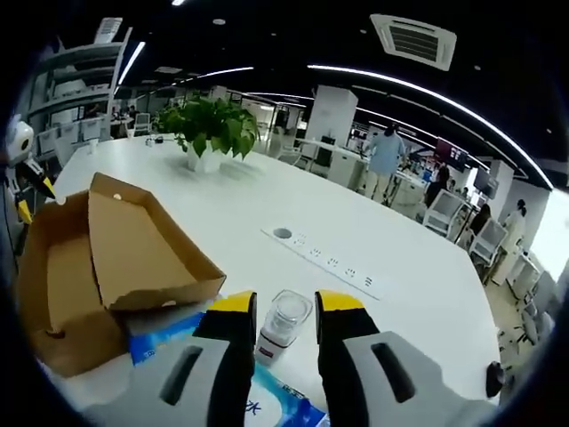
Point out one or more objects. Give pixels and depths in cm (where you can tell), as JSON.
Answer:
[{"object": "small clear jar", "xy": [283, 320]}, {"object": "white power strip", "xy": [329, 262], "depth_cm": 35.9}]

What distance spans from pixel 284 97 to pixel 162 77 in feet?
14.595

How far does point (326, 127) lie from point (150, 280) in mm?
5701

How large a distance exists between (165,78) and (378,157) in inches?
272.80

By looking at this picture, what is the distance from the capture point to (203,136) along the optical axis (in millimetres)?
508

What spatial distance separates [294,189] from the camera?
70.1 centimetres

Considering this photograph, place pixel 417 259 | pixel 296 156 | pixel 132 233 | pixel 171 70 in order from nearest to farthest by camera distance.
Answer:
pixel 132 233, pixel 417 259, pixel 296 156, pixel 171 70

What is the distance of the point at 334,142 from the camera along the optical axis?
500.3 cm

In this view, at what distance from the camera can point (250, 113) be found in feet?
1.979

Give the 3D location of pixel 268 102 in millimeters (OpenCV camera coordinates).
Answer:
(-556, -3560, 5492)

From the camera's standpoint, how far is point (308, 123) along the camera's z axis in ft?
17.241

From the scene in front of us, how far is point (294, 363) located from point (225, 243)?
0.810 ft

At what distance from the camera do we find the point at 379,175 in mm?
2329

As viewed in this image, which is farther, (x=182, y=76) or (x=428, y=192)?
(x=182, y=76)

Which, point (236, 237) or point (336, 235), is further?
point (336, 235)

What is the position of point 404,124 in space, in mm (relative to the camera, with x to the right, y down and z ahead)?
(3762, -2727, 4629)

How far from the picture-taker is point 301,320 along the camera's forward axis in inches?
4.48

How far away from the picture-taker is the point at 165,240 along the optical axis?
0.281 meters
